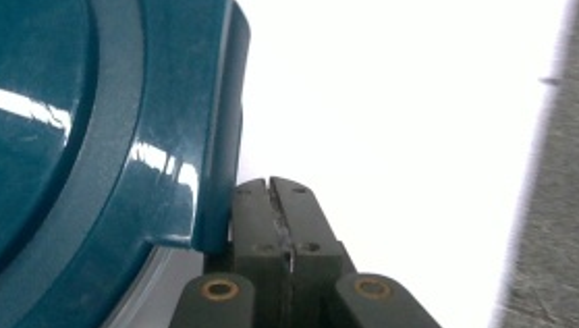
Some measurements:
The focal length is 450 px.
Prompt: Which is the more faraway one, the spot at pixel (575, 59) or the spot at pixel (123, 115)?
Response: The spot at pixel (575, 59)

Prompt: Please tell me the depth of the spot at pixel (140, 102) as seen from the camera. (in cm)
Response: 8.5 centimeters

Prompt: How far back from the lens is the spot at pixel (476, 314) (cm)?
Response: 16.1 centimeters

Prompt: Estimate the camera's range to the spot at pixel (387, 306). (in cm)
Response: 6.8 centimeters

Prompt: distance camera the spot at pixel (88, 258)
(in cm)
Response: 7.6 centimeters

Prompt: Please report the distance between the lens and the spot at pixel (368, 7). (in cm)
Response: 18.4 centimeters

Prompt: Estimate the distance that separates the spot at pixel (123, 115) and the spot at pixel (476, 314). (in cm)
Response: 13.7 centimeters

